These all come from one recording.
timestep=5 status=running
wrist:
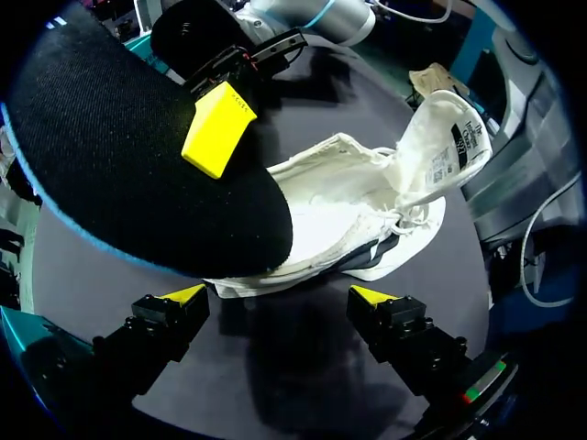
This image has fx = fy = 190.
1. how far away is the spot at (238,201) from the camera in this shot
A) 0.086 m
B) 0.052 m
A
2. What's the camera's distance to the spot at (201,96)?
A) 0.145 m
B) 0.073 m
B
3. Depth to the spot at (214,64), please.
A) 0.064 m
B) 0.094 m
B
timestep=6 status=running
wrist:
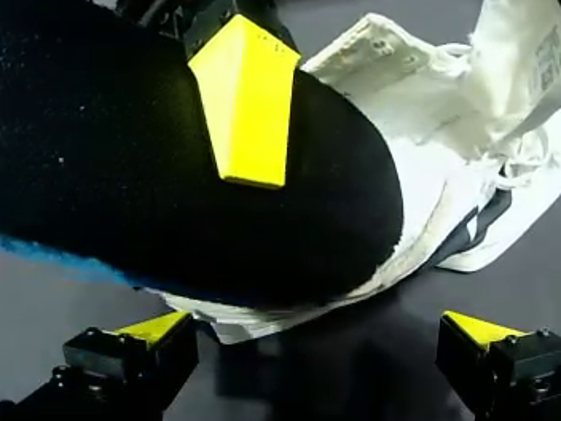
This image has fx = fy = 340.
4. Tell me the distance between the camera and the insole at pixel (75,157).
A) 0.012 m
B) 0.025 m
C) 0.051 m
C
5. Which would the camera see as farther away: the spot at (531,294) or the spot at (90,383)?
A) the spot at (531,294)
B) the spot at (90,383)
A
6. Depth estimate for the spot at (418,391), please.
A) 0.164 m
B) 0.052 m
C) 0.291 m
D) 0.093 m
A
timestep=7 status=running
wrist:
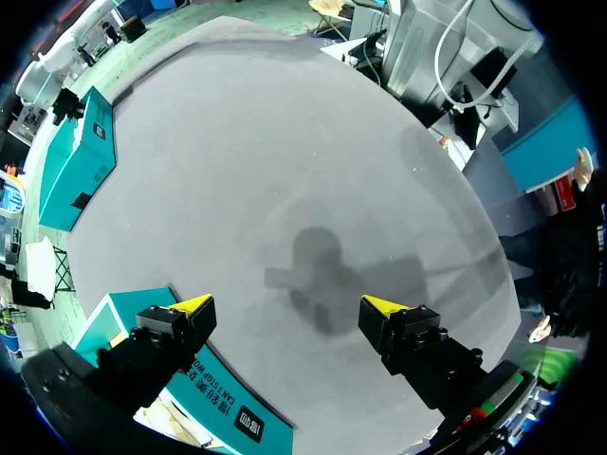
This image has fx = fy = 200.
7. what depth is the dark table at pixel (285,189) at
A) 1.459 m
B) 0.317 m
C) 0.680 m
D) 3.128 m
B
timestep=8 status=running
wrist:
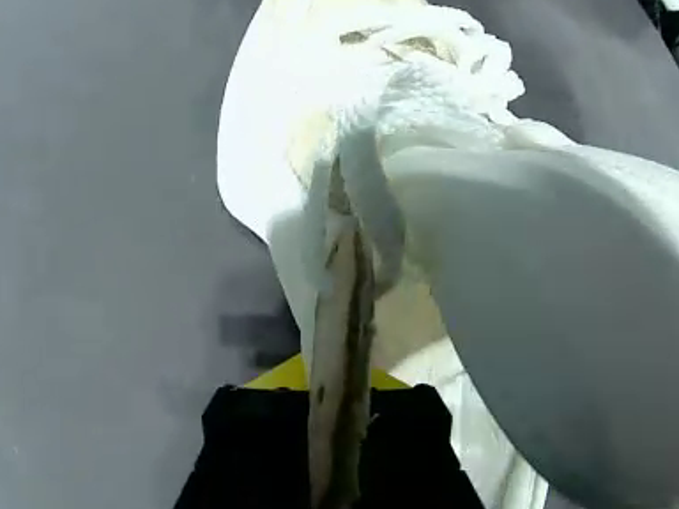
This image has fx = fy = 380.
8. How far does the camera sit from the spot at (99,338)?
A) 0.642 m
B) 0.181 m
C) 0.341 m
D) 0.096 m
B
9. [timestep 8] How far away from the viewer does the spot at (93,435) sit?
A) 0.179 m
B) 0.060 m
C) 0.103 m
A
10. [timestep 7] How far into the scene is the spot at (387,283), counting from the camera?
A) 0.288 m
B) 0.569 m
A
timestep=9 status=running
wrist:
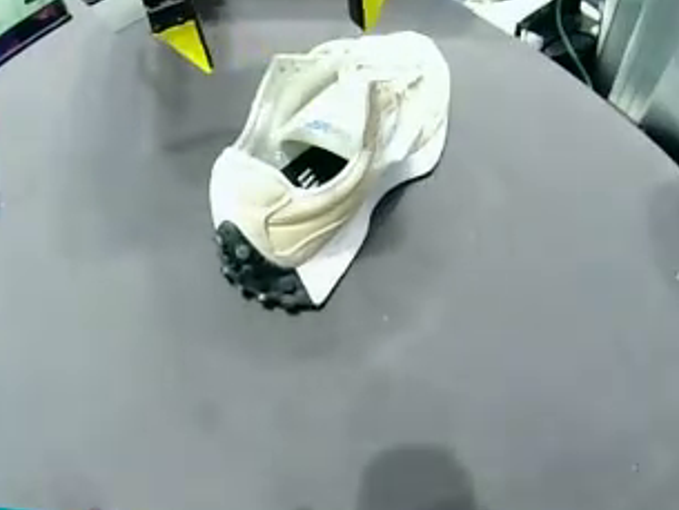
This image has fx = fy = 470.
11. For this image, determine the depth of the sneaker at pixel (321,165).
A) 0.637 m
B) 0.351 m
B
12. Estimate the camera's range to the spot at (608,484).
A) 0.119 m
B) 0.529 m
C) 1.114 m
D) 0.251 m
D
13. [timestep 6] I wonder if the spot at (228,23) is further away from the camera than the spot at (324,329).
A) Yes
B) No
B
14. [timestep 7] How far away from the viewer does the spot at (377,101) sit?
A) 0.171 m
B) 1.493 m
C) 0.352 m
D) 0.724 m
C
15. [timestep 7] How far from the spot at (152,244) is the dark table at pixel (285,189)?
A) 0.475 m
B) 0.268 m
B
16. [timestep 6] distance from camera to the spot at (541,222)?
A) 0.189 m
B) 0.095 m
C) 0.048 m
A
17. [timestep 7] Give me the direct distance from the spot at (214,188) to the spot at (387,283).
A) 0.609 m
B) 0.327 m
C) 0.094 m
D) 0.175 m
B
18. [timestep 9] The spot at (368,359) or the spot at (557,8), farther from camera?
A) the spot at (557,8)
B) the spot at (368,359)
A
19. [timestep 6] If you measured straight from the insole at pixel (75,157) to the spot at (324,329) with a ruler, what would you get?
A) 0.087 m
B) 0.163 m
B
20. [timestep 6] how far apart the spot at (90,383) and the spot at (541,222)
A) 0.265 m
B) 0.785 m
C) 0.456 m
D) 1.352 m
A
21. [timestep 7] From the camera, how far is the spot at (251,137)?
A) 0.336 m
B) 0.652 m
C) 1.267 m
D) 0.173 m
A
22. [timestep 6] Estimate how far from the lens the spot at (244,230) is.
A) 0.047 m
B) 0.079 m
B
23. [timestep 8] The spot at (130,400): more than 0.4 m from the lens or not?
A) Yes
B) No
B
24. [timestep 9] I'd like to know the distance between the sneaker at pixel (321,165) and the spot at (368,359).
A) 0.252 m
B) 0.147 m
B
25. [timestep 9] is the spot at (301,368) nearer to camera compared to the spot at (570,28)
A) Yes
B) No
A
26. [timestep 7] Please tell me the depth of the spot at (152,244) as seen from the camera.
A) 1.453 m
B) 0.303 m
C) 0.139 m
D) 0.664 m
B
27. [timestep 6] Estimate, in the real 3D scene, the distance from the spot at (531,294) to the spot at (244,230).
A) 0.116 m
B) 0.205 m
B
